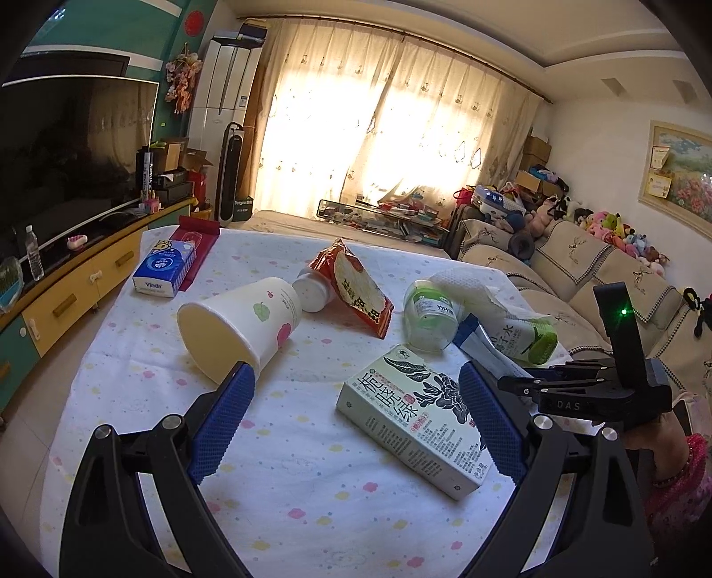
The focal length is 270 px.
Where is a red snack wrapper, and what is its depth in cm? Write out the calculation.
Location: (337, 263)
Edges: (323, 250), (389, 320)
Apparent size = √((389 - 323)² + (320 - 250)²) = 96 px
True size ≈ 10.7 cm
Depth = focal length · true size / apparent size = 270 · 10.7 / 96 = 30.1 cm
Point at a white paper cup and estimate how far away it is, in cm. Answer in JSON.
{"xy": [243, 323], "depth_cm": 16.0}
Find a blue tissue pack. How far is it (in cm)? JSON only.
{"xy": [161, 274], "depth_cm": 23.1}
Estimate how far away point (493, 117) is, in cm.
218.5
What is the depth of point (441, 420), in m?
0.162
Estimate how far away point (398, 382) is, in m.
0.186
